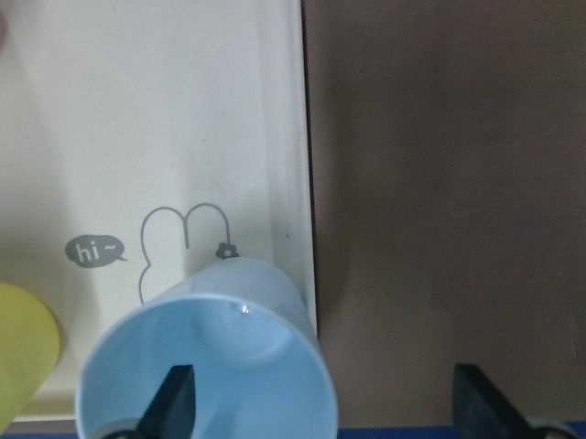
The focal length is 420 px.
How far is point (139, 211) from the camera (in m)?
0.197
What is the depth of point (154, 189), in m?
0.195
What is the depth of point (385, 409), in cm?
21.5
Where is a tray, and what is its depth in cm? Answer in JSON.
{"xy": [153, 128], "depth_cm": 19.0}
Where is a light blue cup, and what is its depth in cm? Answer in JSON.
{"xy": [234, 320], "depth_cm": 20.1}
